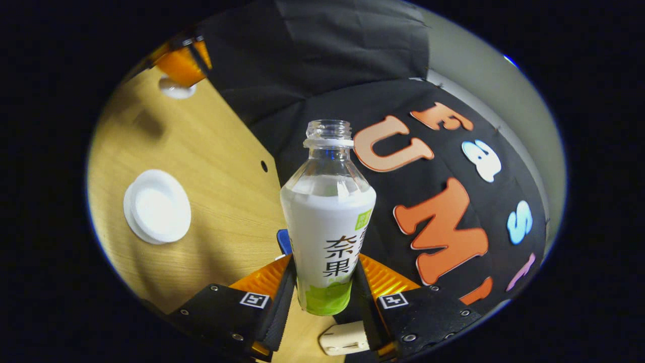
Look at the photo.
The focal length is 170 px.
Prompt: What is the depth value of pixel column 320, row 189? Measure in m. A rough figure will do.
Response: 0.08 m

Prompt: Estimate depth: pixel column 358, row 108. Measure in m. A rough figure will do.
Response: 0.58 m

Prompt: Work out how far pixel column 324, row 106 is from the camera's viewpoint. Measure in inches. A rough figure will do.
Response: 24 in

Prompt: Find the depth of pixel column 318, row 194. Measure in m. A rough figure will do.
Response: 0.08 m

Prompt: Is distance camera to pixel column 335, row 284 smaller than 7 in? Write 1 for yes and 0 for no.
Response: 1

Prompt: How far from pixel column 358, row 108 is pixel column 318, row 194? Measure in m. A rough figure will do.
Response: 0.64 m

